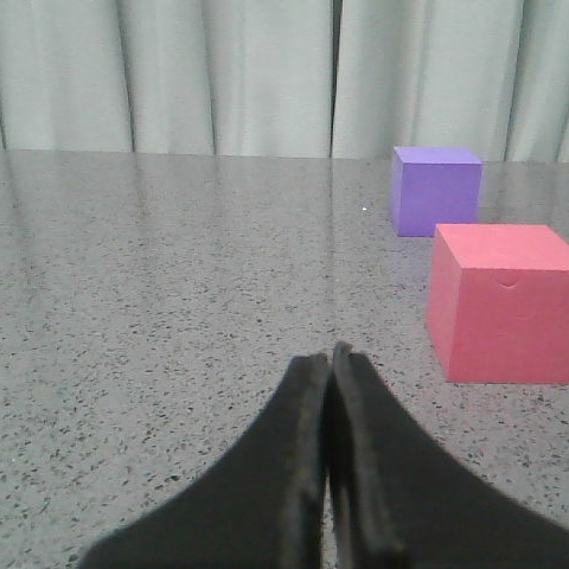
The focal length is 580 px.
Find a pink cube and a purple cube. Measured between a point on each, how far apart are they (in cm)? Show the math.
Pink cube: at (510, 285), depth ≈ 26.0 cm
Purple cube: at (436, 178), depth ≈ 44.6 cm
Gap in the image plane ≈ 7.3 cm
Depth gap = 44.6 - 26.0 = 18.6 cm
Straight-line distance = sqrt(gap in the image plane^2 + depth gap^2) = sqrt(7.3^2 + 18.6^2) = 20.0 cm
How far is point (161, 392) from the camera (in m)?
0.27
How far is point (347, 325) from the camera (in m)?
0.33
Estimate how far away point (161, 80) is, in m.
0.67
